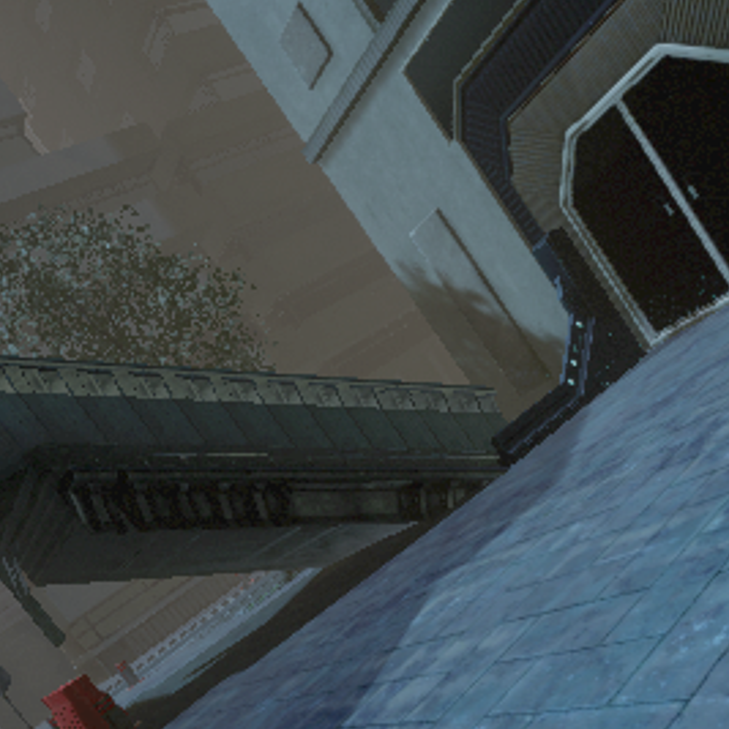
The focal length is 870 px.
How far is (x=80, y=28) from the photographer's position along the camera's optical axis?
1675 inches

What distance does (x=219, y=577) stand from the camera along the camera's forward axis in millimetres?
28682

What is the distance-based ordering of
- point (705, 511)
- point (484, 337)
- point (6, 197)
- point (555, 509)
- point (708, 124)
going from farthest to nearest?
point (6, 197), point (484, 337), point (708, 124), point (555, 509), point (705, 511)

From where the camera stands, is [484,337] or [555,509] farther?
[484,337]

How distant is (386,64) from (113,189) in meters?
21.5

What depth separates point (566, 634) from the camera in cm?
382

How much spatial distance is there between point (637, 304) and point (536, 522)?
733 centimetres

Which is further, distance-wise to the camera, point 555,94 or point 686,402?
point 555,94

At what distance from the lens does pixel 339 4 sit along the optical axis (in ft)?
48.9

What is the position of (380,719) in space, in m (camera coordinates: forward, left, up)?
(4.53, -0.09, -1.92)

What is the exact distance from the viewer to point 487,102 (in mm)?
13565

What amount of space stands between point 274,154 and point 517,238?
25.6 metres

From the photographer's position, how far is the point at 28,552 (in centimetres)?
1208

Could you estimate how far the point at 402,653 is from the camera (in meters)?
5.56

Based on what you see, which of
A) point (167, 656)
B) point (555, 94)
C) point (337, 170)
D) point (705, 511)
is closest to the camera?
point (705, 511)

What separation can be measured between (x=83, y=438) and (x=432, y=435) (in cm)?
408

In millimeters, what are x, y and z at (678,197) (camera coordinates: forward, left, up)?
(11744, -4288, 2213)

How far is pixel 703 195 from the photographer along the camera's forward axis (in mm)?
11509

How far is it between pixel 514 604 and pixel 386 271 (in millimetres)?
34002

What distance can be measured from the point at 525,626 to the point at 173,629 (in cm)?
2507

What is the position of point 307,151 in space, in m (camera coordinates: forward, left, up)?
(17.03, 0.88, 3.72)

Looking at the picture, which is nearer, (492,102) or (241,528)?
(241,528)

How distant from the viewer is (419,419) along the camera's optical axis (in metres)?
11.2
